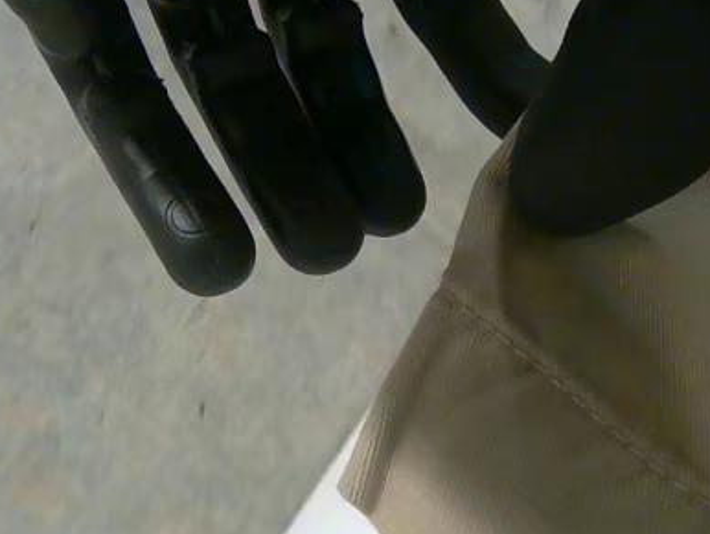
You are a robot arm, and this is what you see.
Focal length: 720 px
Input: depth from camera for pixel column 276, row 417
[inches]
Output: That's 22.0 in.
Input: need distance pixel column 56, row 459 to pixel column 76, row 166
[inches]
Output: Best guess: 8.2 in.
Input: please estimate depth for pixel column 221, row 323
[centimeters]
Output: It's 54.8 cm away.
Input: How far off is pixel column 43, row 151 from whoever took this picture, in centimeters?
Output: The camera is 51.4 cm from pixel column 43, row 151.
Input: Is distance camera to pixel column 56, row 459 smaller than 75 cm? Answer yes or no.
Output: yes
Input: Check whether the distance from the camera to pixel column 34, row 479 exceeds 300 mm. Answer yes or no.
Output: yes
